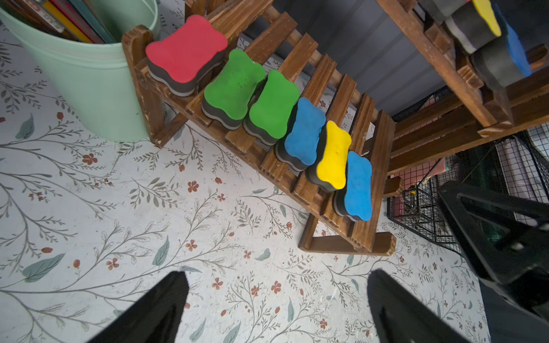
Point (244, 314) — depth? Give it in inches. 10.8 inches
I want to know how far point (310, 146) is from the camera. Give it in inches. 7.7 inches
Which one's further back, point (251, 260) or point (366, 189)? point (251, 260)
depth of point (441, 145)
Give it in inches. 8.9 inches
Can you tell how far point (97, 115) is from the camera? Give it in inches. 8.5 inches
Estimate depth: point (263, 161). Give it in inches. 7.5 inches
